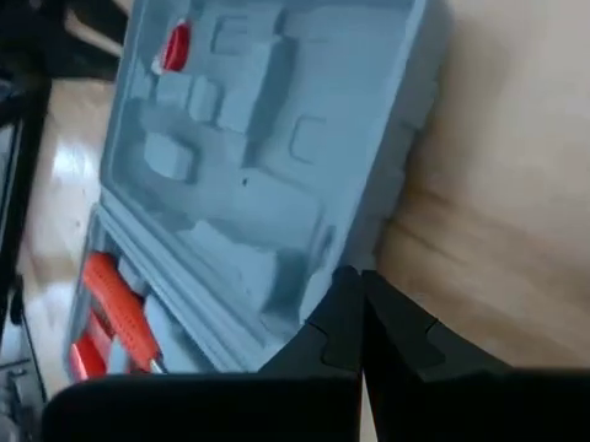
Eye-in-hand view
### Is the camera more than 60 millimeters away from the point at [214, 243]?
Yep.

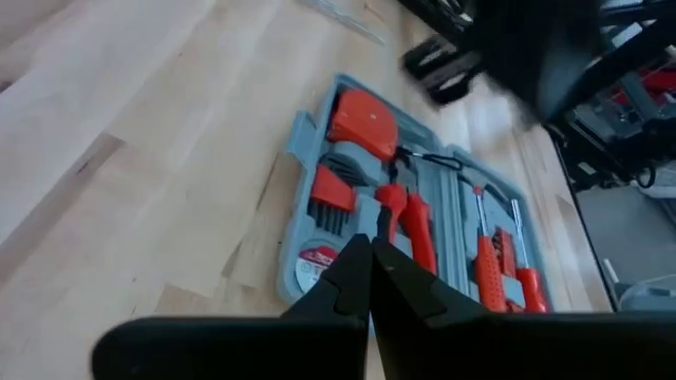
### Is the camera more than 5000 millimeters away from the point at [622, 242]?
Nope.

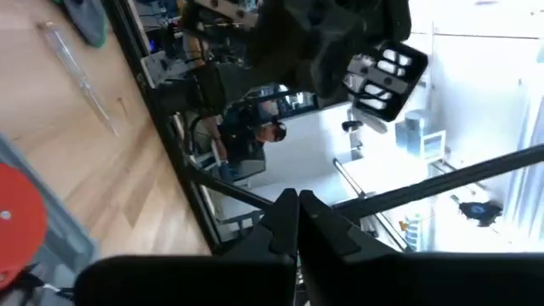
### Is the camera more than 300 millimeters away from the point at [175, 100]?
Yep.

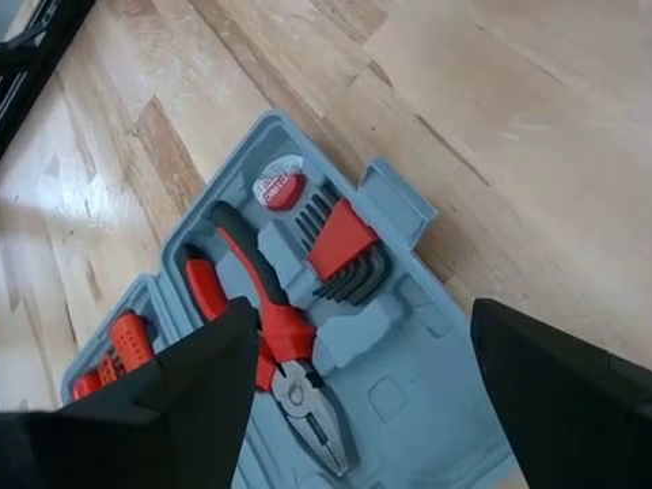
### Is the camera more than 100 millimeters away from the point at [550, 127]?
Yep.

